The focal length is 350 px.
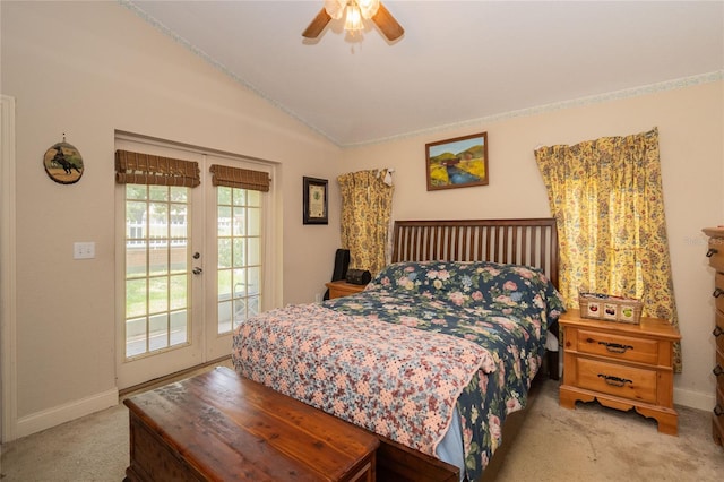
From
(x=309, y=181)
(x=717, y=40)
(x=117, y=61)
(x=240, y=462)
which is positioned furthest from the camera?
(x=309, y=181)

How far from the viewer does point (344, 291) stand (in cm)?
380

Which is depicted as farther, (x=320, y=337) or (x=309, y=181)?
(x=309, y=181)

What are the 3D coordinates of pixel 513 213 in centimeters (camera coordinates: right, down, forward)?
(141, -26, 326)

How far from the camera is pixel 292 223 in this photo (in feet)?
12.9

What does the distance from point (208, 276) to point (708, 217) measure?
4.04 m

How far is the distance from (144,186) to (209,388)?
74.8 inches

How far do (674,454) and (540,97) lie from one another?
8.68 ft

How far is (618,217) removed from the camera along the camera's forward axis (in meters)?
2.67

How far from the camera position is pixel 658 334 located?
2.17m

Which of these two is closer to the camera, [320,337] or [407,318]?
[320,337]

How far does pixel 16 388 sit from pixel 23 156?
145cm

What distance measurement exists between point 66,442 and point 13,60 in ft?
7.81

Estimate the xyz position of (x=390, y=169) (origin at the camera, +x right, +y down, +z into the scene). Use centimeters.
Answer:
(33, -82, 400)

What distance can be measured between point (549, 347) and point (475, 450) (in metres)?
1.80

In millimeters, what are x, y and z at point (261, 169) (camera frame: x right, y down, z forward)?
(-1082, -776, 3766)

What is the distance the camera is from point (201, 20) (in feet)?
8.80

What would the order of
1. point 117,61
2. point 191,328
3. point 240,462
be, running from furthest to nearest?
point 191,328
point 117,61
point 240,462

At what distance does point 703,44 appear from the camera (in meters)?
2.23

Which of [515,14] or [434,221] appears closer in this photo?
[515,14]

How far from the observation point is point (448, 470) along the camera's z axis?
1310mm

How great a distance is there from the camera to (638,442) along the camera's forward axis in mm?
2082

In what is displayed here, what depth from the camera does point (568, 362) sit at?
2.49 m
